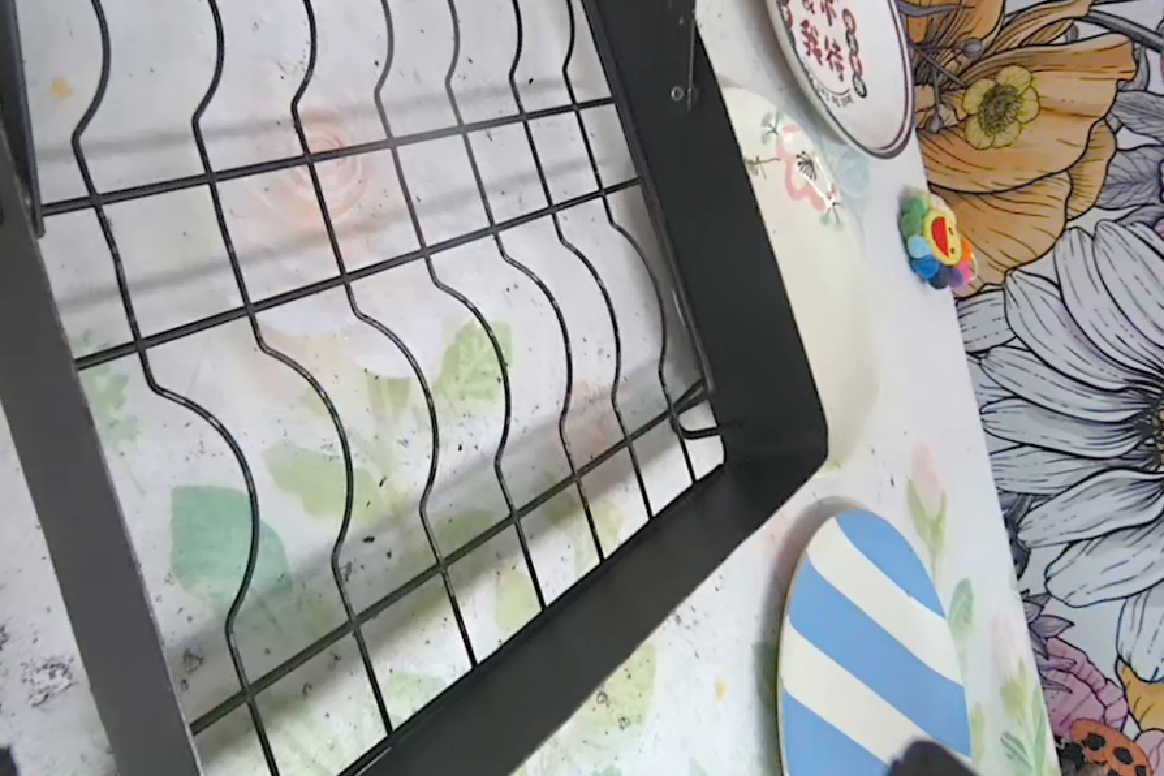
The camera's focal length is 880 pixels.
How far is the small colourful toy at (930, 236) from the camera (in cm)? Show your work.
Actual span ≈ 7.7 cm
Edge pixels: (907, 190), (957, 290)
Span in the image = sqrt((957 - 907)^2 + (290 - 190)^2) = 112 px
Depth = focal length * actual span / span in the image = 880 * 7.7 / 112 = 60.5 cm
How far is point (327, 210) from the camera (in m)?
0.292
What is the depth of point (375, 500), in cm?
28.7
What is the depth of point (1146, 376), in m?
0.652
